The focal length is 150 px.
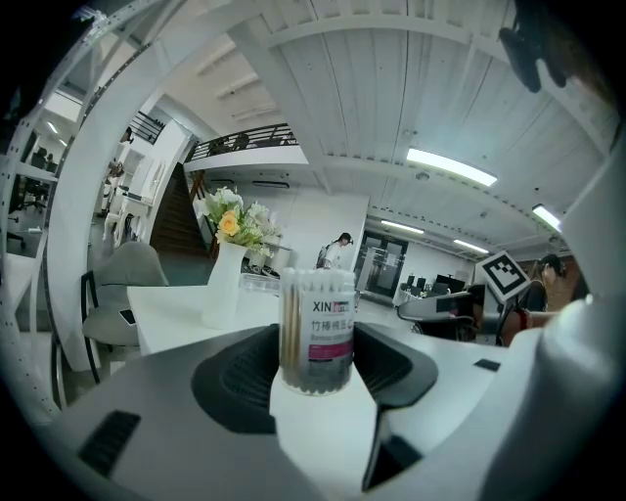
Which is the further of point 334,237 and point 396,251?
point 396,251

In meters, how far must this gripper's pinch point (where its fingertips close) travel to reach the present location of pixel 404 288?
5.039

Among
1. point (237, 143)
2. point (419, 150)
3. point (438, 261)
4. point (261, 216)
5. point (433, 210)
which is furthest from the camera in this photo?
point (438, 261)

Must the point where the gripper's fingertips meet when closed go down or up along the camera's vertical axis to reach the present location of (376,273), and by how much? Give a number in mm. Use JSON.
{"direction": "down", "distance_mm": 624}

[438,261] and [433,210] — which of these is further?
[438,261]

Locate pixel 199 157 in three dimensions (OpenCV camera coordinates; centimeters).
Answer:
(-403.5, -340.0, 388.0)

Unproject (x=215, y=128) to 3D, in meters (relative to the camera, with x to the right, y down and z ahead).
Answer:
(-3.548, -4.530, 3.809)

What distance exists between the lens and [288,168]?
288.4 centimetres

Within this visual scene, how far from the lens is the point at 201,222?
3.286 metres

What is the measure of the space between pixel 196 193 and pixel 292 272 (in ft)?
17.067

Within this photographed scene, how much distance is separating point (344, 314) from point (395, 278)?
17.175ft

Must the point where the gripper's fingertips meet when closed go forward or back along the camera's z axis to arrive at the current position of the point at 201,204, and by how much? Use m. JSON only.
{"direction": "forward", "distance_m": 0.200}

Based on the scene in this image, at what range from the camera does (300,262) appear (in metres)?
3.678

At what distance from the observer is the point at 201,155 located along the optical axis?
12.352ft

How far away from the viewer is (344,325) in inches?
3.09

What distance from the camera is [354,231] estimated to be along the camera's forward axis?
348.3 cm

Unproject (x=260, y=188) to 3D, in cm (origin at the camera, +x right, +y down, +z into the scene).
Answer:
(-161.2, -198.4, 415.6)

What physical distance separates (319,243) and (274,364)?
3564mm

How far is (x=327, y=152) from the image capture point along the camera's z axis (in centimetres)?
237.2

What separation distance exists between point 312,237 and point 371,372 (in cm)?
364.0

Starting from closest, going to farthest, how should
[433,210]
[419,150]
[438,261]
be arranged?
[419,150]
[433,210]
[438,261]

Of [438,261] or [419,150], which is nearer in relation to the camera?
[419,150]

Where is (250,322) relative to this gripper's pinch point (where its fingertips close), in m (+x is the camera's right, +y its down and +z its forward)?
(-0.212, 0.173, 0.325)

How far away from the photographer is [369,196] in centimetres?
347.9

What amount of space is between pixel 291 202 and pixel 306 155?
1746 mm

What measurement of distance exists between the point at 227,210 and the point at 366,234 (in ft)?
16.346

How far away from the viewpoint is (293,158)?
2.630 metres
